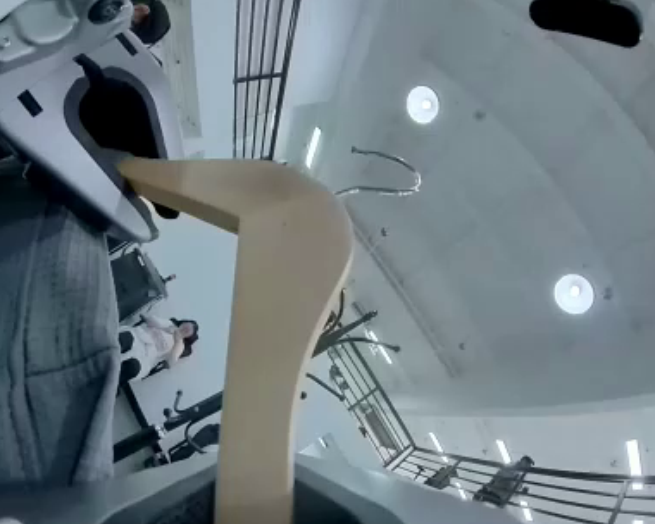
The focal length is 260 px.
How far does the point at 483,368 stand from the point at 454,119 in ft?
14.494

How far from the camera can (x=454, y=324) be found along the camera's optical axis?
5.140 meters

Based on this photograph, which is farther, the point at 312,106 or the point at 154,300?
the point at 312,106

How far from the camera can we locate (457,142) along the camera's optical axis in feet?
13.257

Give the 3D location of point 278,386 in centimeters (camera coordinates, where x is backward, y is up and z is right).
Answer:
(-7.5, -4.0, -1.5)

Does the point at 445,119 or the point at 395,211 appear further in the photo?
the point at 395,211

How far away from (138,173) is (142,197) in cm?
1.4

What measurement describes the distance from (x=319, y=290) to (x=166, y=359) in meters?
3.037

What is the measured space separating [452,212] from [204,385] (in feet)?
15.812

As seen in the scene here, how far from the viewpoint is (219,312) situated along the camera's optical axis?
305.6 centimetres

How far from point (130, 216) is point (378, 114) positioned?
5272 mm

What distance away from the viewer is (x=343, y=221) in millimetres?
115

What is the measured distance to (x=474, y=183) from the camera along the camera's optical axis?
13.656 feet

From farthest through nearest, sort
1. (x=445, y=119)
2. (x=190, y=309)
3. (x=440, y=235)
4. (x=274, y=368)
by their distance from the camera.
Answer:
(x=440, y=235)
(x=445, y=119)
(x=190, y=309)
(x=274, y=368)

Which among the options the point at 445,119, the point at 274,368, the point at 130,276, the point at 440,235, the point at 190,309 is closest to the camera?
the point at 274,368

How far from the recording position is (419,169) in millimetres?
4752

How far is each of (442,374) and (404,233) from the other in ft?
10.752

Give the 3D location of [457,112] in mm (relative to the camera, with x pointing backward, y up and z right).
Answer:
(-3797, 2305, 2012)

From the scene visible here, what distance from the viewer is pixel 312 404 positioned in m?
3.133

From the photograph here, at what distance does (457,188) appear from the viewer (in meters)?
4.420

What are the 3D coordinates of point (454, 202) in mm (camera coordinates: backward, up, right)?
(-4564, 1080, 2207)

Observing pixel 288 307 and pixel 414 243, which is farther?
pixel 414 243

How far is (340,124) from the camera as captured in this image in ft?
16.947
